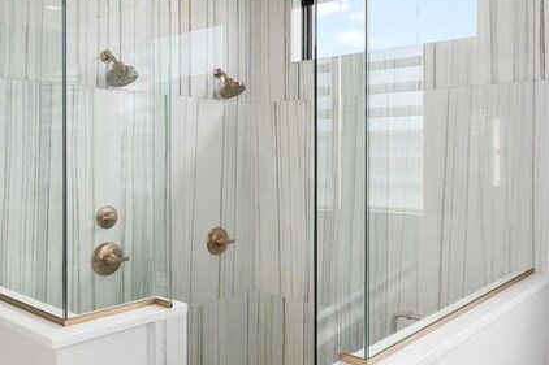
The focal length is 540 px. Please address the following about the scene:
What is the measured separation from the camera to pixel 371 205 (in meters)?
1.03

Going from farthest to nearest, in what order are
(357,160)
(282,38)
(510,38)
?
(510,38) > (282,38) > (357,160)

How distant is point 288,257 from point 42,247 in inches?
24.9

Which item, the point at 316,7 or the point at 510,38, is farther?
the point at 510,38

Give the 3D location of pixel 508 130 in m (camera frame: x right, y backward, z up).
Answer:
(0.69, -1.60, 0.15)

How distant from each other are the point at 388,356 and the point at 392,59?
0.57m

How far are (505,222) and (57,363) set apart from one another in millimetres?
1227

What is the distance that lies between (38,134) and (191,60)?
0.45 m

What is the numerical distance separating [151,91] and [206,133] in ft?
0.58

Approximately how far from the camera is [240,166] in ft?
4.73

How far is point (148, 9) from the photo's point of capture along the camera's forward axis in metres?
1.40

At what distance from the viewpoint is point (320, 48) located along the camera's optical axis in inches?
39.4

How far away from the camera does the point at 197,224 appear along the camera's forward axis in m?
1.46

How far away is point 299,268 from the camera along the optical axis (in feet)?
4.51

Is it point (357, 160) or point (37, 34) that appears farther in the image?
point (37, 34)

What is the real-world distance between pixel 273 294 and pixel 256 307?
0.19 feet

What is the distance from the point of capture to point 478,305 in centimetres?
136

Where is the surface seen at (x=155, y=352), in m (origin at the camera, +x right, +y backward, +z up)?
(-0.30, -1.38, -0.43)

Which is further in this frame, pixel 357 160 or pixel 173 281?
pixel 173 281

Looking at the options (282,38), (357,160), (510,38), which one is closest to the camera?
(357,160)

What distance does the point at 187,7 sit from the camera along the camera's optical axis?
1411 mm

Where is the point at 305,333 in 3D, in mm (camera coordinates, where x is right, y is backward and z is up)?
(82, -1464, -401)

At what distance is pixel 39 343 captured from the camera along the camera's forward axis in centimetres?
121
